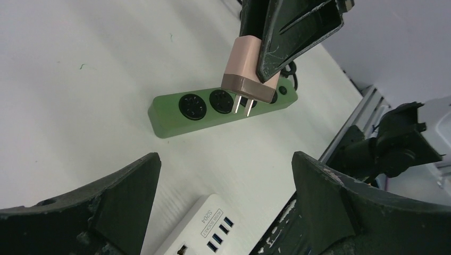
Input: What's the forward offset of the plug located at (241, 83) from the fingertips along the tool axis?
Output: 5.5 centimetres.
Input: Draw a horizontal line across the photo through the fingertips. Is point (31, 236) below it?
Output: Yes.
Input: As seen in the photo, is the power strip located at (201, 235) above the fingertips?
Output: No.
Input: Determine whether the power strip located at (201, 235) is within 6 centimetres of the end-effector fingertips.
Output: No.
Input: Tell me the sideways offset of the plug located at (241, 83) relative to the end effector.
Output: Right by 1.2 centimetres.
